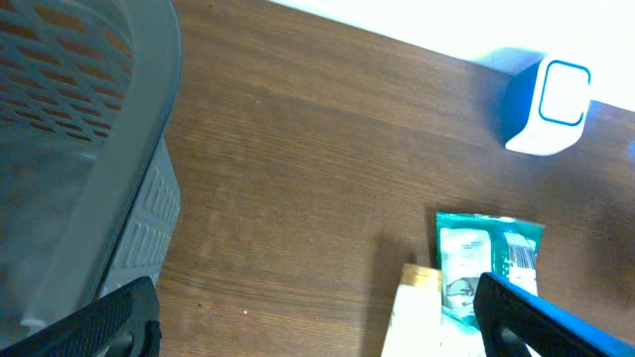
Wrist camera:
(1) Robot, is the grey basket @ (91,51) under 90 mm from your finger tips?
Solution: No.
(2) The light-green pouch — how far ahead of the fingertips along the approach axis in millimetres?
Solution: 265 mm.
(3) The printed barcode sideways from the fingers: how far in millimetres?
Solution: Right by 257 mm.
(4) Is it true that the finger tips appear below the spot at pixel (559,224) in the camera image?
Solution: Yes.
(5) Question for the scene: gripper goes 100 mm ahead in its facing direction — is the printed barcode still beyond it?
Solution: Yes.
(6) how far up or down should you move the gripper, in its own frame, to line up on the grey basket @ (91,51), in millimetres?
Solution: Up by 56 mm.
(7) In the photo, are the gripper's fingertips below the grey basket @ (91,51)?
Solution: Yes.
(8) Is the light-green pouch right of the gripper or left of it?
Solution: Right.
